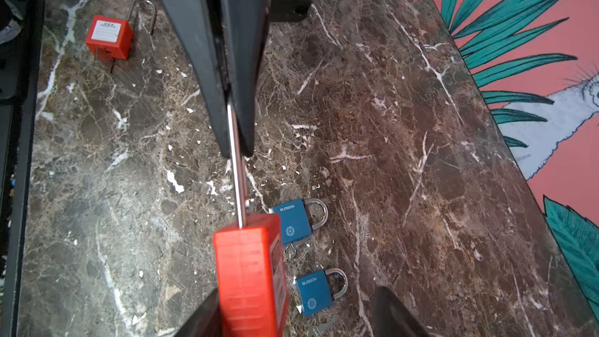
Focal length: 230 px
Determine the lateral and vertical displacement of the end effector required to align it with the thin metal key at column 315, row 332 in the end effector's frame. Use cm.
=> The sideways and vertical offset from the gripper's axis to the thin metal key at column 315, row 332 is 2.2 centimeters right and 18.2 centimeters down.
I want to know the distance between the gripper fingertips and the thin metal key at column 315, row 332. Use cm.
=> Distance from the claw tips to the thin metal key at column 315, row 332 is estimated at 20.4 centimeters.
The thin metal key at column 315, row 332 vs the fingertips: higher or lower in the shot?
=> In the shot, the thin metal key at column 315, row 332 appears lower than the fingertips.
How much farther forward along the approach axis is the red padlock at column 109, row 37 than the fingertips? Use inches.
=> For the fingertips to be even with the red padlock at column 109, row 37, the arm must advance 10.6 inches.
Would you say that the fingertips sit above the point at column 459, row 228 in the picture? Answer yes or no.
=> No.
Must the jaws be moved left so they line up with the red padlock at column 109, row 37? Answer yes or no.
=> Yes
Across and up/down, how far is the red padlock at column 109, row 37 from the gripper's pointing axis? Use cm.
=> The alignment correction needed for the red padlock at column 109, row 37 in the tool frame is 23.8 centimeters left and 9.8 centimeters up.
